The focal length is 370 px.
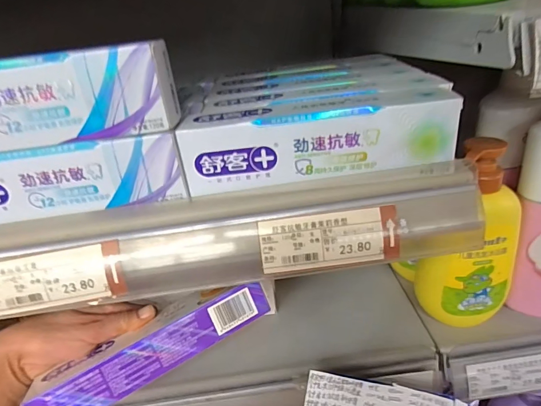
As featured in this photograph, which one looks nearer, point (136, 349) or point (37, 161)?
point (37, 161)

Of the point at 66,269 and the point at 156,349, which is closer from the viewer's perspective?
the point at 66,269

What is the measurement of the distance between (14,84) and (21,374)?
0.231 m

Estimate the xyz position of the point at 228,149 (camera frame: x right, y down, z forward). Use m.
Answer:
(-0.028, -0.036, 0.249)

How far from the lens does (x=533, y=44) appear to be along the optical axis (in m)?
0.202

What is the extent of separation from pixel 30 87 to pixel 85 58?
0.040 meters

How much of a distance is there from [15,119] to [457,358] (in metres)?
0.419

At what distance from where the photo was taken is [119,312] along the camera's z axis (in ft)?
1.086

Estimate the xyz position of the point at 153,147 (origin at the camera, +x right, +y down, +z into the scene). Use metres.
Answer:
(-0.077, -0.037, 0.244)

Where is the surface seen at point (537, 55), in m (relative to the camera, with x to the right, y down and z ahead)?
(0.146, -0.081, 0.202)

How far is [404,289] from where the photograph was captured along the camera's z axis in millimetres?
446

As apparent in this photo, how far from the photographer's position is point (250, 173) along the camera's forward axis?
0.843 feet

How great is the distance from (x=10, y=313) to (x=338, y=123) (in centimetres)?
25.3

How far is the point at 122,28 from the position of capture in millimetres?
602

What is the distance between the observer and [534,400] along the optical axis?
1.517ft

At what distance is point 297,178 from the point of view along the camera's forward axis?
258 mm

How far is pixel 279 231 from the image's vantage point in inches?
9.71

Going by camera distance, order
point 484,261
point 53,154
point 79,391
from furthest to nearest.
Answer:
point 484,261 → point 79,391 → point 53,154

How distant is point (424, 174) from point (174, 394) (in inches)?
12.08

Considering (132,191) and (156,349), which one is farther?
(156,349)

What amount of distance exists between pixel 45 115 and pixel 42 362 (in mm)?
203

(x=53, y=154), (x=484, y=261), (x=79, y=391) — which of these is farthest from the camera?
(x=484, y=261)

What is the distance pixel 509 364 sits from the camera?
35.7 centimetres
